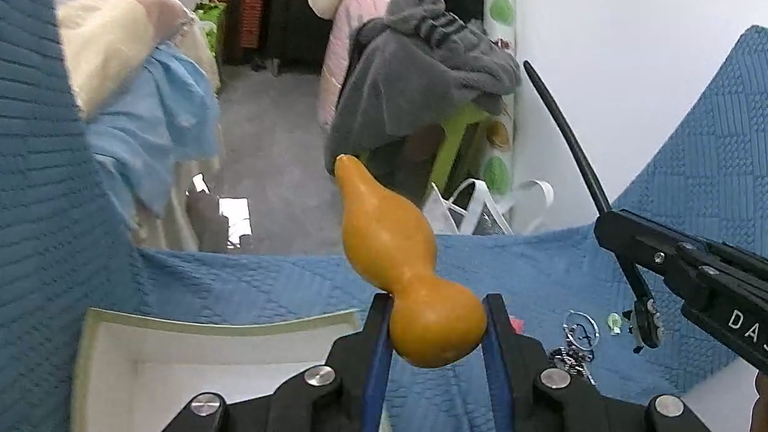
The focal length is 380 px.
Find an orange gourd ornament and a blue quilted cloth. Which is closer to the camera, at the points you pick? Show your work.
Orange gourd ornament: at (439, 320), depth ≈ 10.0 cm
Blue quilted cloth: at (740, 174), depth ≈ 42.7 cm
Comparison: 10.0 < 42.7
Closer: orange gourd ornament
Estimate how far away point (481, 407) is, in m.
0.370
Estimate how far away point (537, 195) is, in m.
0.753
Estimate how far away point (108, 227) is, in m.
0.279
